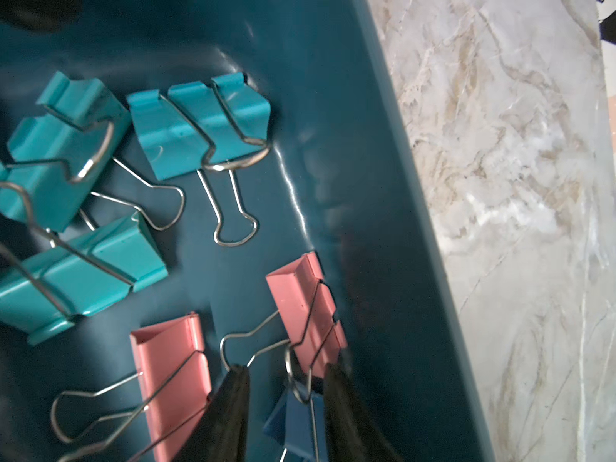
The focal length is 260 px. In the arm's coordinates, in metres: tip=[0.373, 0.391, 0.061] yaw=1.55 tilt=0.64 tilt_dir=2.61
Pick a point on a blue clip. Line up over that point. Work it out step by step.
Blue clip: pixel (295, 424)
Going straight down, the gripper lands at: (263, 344)
Error right in the image ≈ 0.013 m
Error up in the image ≈ -0.033 m
Image right, in the arm's axes = (cos(yaw), sin(yaw)) = (cos(1.55), sin(1.55)) = (0.021, 1.000)
Image up, in the arm's axes = (-sin(yaw), cos(yaw)) = (-1.000, 0.021)
Move = error right · image right + error up · image up = 0.013 · (0.021, 1.000) + (-0.033) · (-1.000, 0.021) = (0.033, 0.012) m
Goal = tip + move = (0.373, 0.391) + (0.033, 0.012) = (0.406, 0.403) m
Distance to move = √(0.033² + 0.012²) = 0.035 m
Lined up to begin with (within 0.02 m)? 0.035 ≥ 0.02, so no
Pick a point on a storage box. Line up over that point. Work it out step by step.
Storage box: pixel (382, 200)
Going straight down, the gripper lands at: (263, 344)
Error right in the image ≈ 0.028 m
Error up in the image ≈ 0.060 m
Image right, in the arm's axes = (cos(yaw), sin(yaw)) = (cos(1.55), sin(1.55)) = (0.021, 1.000)
Image up, in the arm's axes = (-sin(yaw), cos(yaw)) = (-1.000, 0.021)
Move = error right · image right + error up · image up = 0.028 · (0.021, 1.000) + 0.060 · (-1.000, 0.021) = (-0.059, 0.029) m
Goal = tip + move = (0.373, 0.391) + (-0.059, 0.029) = (0.314, 0.420) m
Distance to move = √((-0.059)² + 0.029²) = 0.066 m
Lined up to begin with (within 0.02 m)? 0.066 ≥ 0.02, so no
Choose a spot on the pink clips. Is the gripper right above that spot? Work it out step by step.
Pink clips: pixel (307, 307)
Going straight down, the gripper lands at: (263, 344)
Error right in the image ≈ 0.017 m
Error up in the image ≈ 0.018 m
Image right, in the arm's axes = (cos(yaw), sin(yaw)) = (cos(1.55), sin(1.55)) = (0.021, 1.000)
Image up, in the arm's axes = (-sin(yaw), cos(yaw)) = (-1.000, 0.021)
Move = error right · image right + error up · image up = 0.017 · (0.021, 1.000) + 0.018 · (-1.000, 0.021) = (-0.018, 0.017) m
Goal = tip + move = (0.373, 0.391) + (-0.018, 0.017) = (0.355, 0.408) m
Distance to move = √((-0.018)² + 0.017²) = 0.025 m
Lined up (within 0.02 m)? 0.025 ≥ 0.02, so no
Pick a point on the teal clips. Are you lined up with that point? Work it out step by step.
Teal clips: pixel (62, 160)
Going straight down, the gripper lands at: (263, 344)
Error right in the image ≈ -0.078 m
Error up in the image ≈ 0.070 m
Image right, in the arm's axes = (cos(yaw), sin(yaw)) = (cos(1.55), sin(1.55)) = (0.021, 1.000)
Image up, in the arm's axes = (-sin(yaw), cos(yaw)) = (-1.000, 0.021)
Move = error right · image right + error up · image up = -0.078 · (0.021, 1.000) + 0.070 · (-1.000, 0.021) = (-0.072, -0.077) m
Goal = tip + move = (0.373, 0.391) + (-0.072, -0.077) = (0.301, 0.314) m
Distance to move = √((-0.072)² + (-0.077)²) = 0.105 m
Lined up (within 0.02 m)? 0.105 ≥ 0.02, so no
